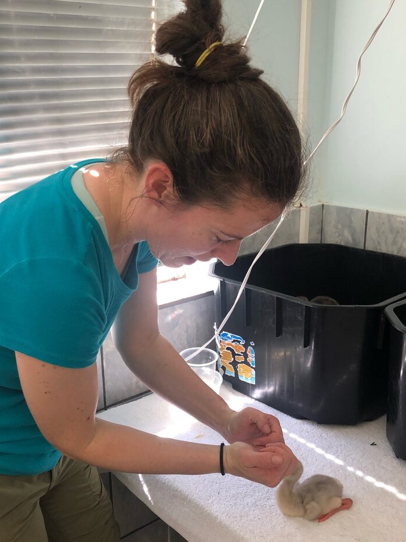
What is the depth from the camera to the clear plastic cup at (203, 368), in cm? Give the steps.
Opposite edges: (181, 351), (219, 393)
Actual span parallel to the image plane ~ 13.0 cm
Span in pixels = sqrt((219 - 181)**2 + (393 - 351)**2) = 57 px
Focal length ~ 530 px
Depth = focal length * actual span / span in pixels = 530 * 13.0 / 57 = 120.9 cm
